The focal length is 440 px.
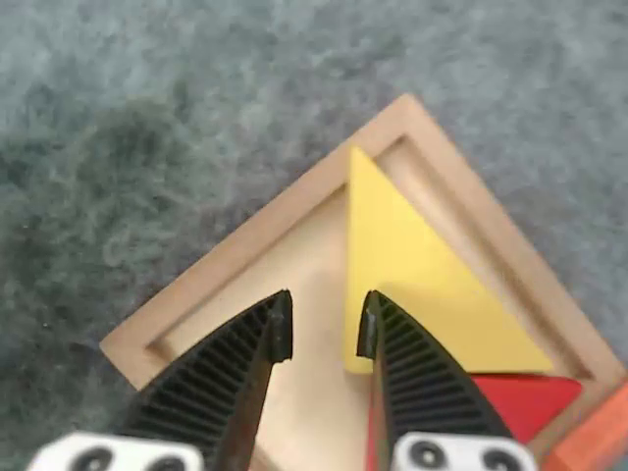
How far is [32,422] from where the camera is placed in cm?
14.0

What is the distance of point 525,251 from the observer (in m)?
0.144

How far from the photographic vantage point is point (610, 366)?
146 millimetres

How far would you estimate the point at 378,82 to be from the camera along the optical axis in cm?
14.8

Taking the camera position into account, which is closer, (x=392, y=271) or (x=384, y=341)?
(x=384, y=341)

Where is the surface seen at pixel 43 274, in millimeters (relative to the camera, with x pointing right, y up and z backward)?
(-83, -14, -140)

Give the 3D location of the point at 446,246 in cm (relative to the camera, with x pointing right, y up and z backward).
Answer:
(4.4, -0.5, -14.2)

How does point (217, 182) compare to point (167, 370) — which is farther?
point (217, 182)

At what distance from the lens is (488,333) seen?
141 millimetres

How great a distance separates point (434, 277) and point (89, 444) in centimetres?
10.2

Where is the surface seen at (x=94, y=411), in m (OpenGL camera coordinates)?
(-0.068, -0.057, -0.142)

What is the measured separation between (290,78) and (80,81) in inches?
2.60

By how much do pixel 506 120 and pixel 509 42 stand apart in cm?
2.6

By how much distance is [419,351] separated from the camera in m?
0.100

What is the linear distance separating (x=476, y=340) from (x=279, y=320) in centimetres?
6.6

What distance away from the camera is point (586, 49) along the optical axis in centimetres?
15.4

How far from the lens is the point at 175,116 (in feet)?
0.468

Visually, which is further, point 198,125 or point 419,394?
point 198,125

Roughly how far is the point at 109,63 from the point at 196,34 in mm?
29

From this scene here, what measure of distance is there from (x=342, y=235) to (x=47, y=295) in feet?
0.311

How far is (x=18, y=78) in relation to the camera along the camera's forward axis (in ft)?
0.457
